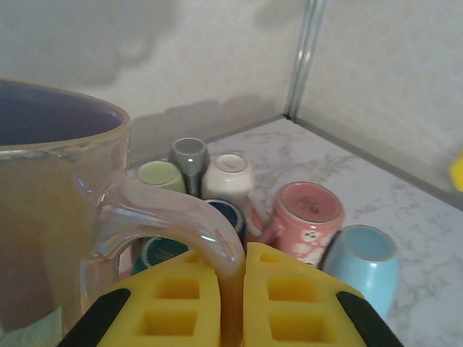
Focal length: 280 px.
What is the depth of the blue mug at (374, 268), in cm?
28.7
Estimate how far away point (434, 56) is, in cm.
56.0
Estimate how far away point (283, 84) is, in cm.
80.1
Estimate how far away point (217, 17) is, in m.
0.55
